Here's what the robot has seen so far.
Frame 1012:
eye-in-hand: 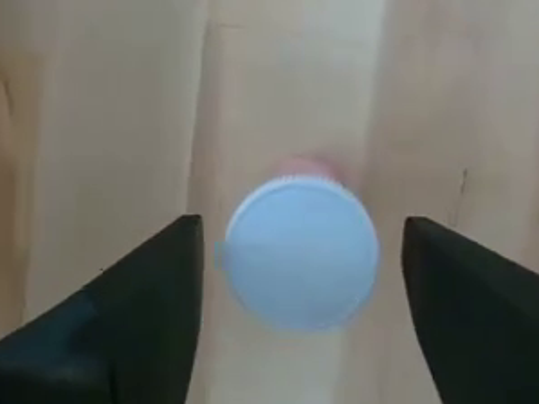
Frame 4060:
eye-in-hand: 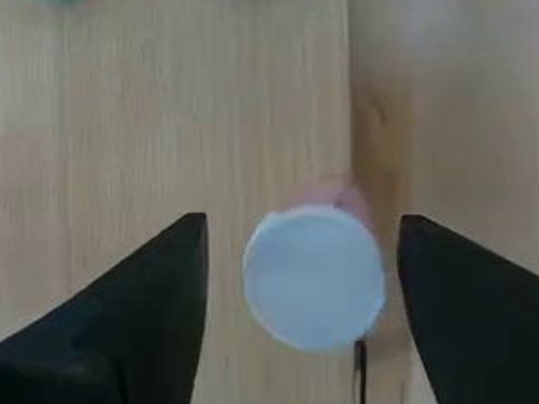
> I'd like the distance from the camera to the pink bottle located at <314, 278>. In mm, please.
106 millimetres
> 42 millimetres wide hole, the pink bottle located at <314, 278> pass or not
yes
